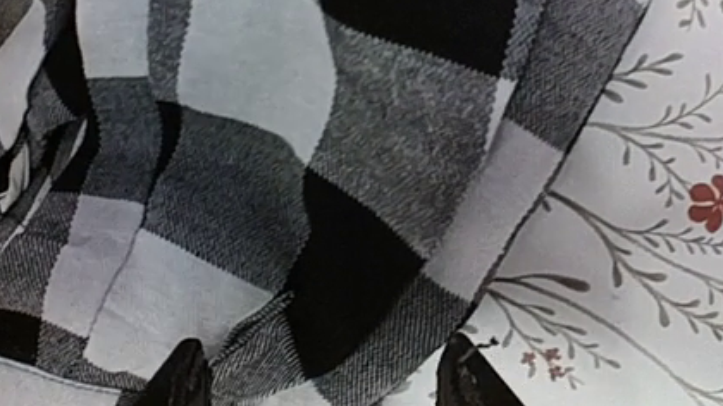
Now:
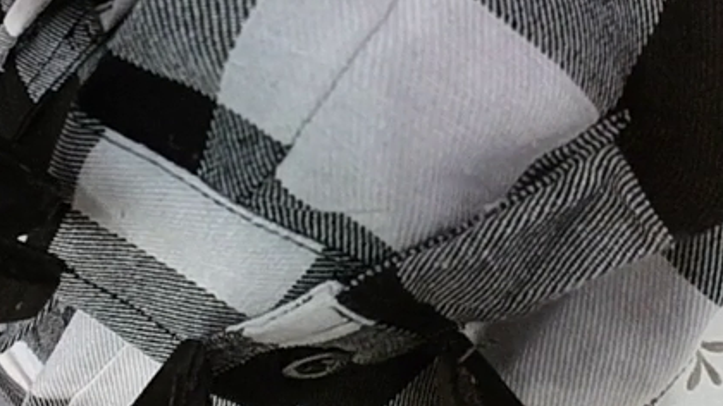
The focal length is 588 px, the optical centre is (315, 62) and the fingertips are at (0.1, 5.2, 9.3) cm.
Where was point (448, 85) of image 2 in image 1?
[162, 294]
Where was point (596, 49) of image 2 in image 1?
[258, 258]
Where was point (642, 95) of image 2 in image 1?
[299, 281]
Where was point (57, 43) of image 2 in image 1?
out of view
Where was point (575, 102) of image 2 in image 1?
[248, 292]
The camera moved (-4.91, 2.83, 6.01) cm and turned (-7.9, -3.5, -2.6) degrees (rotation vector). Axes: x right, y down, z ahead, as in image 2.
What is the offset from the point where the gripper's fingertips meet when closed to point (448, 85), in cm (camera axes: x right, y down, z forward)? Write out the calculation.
Match in image 1: (162, 294)
Lens distortion: too large to triangulate
Estimated depth ≈ 7.6 cm
Right of the camera = (x − centre x) × depth / focal length = (448 − 315) × 7.6 / 588 = 1.7 cm
Down from the camera = (y − centre y) × depth / focal length = (85 − 62) × 7.6 / 588 = 0.3 cm
Offset = (right, down, depth) − fingertips = (1.7, 0.3, 7.6) − (0.1, 5.2, 9.3) = (1.6, -4.9, -1.7) cm
Between the fingers? no
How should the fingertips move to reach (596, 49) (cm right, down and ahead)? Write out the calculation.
Match in image 1: (258, 258)
Lens distortion: too large to triangulate
Estimated depth ≈ 7.7 cm
Right of the camera ≈ 4.0 cm
Down from the camera ≈ -0.2 cm
Offset = (right, down, depth) − fingertips = (4.0, -0.2, 7.7) − (0.1, 5.2, 9.3) = (3.9, -5.4, -1.6) cm
Between the fingers? no
